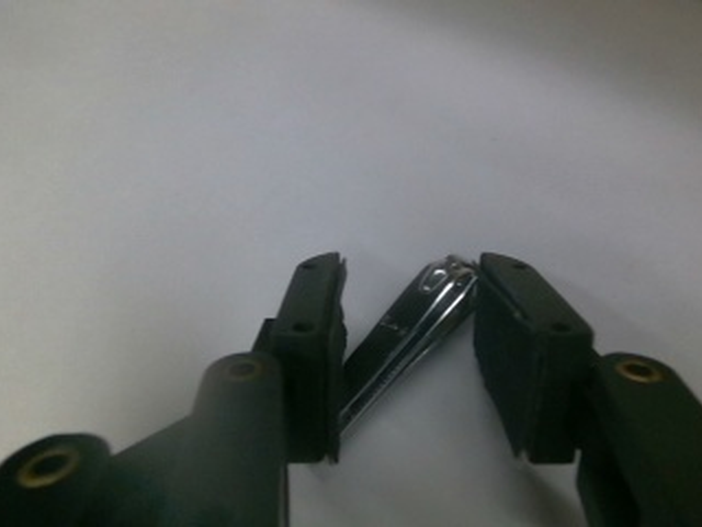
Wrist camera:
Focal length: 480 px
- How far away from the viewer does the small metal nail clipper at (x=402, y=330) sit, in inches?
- 3.9 in.
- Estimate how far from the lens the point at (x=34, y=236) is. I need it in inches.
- 5.7 in.
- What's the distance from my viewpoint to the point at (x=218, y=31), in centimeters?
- 18.5 cm.
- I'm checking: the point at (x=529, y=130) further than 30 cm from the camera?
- No.
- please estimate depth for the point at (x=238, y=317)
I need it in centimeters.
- 12.1 cm.
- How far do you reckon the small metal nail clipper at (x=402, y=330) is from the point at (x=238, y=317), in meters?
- 0.045 m.
